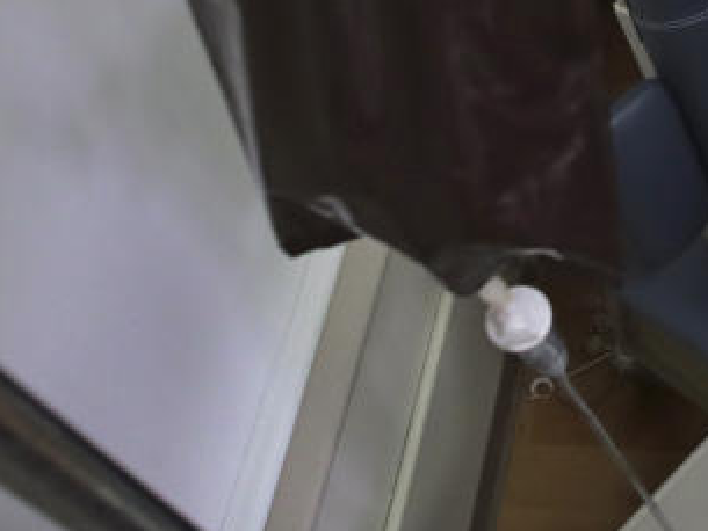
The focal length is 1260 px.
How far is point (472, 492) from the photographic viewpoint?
1.76 metres

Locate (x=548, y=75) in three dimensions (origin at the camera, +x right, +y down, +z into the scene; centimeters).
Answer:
(7, -7, 46)

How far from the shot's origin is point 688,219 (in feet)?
4.14

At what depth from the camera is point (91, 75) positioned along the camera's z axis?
98 centimetres

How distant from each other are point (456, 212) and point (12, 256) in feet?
1.52

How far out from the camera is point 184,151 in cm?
112

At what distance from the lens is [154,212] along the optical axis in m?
1.08

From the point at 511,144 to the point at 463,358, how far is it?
1.26 m

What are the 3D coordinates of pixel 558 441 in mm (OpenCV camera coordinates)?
(309, 262, 1902)

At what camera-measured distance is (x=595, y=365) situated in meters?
1.93

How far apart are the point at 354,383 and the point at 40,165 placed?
1.96 ft

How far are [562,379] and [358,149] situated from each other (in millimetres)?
303

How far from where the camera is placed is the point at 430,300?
1.64 metres

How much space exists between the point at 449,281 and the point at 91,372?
0.51 meters

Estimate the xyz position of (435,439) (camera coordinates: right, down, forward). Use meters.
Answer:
(0.11, 0.22, 1.62)

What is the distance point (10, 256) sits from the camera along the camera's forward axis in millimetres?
872

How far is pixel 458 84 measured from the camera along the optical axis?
0.46 m
